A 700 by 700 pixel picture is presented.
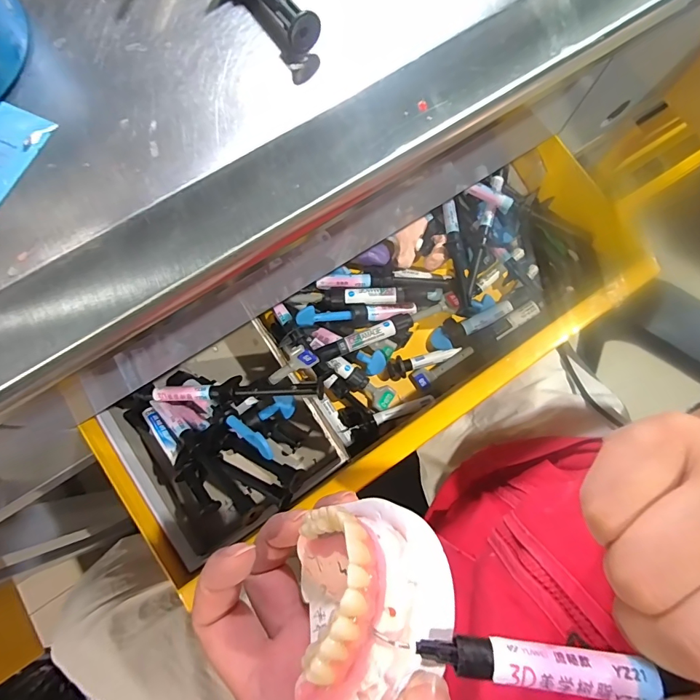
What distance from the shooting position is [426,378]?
1.098 feet

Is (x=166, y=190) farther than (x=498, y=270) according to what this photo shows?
No

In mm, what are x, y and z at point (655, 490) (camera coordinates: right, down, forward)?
(84, 39, 113)

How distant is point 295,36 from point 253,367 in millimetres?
224

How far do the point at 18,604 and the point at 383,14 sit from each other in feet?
2.540

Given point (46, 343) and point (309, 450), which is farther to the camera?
point (309, 450)

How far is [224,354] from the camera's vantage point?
0.330m

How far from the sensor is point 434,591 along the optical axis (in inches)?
5.23

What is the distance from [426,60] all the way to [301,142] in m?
0.066

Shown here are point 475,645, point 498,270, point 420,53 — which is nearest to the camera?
point 475,645

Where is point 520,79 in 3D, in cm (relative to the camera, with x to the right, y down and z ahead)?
(7.7, -12.3, 18.6)

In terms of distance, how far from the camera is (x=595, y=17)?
0.192 metres

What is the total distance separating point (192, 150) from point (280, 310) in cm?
15.5

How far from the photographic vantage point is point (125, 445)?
288 millimetres

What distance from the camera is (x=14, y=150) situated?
0.164 metres

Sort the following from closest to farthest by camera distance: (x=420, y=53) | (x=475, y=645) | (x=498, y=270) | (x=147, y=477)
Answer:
(x=475, y=645) < (x=420, y=53) < (x=147, y=477) < (x=498, y=270)

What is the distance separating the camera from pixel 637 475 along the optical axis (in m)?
0.117

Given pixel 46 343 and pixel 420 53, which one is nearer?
pixel 46 343

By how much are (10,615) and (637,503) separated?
74.2 cm

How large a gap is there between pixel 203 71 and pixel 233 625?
0.746 feet

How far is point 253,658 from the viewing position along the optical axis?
154mm

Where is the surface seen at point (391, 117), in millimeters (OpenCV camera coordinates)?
(18, -99, 175)

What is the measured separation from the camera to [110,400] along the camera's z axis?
294 mm
